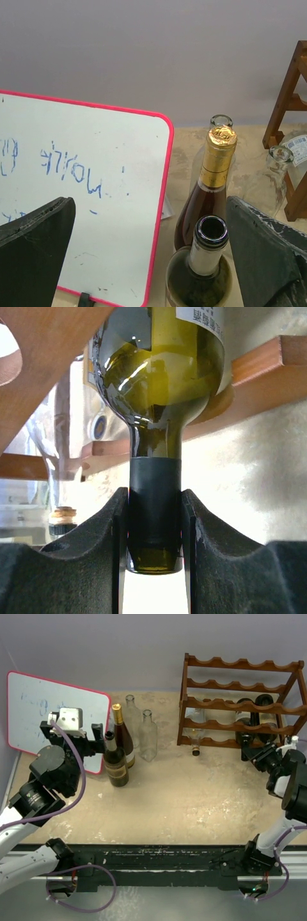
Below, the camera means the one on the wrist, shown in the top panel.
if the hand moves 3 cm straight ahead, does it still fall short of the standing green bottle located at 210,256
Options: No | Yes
No
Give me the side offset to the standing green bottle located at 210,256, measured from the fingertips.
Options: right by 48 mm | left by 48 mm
right by 48 mm
